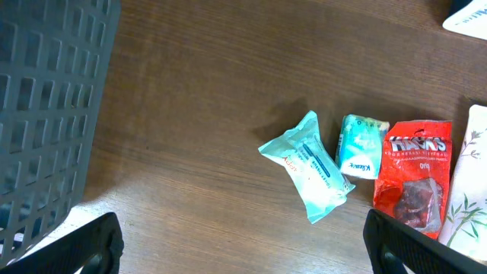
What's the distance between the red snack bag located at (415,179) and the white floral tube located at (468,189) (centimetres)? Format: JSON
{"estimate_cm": 8.6}
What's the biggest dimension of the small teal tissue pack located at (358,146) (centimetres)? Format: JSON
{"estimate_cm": 7.6}
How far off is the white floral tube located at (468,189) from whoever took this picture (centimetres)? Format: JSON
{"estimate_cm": 31.7}
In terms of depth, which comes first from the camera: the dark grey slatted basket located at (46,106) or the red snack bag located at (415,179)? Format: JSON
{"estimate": "dark grey slatted basket"}
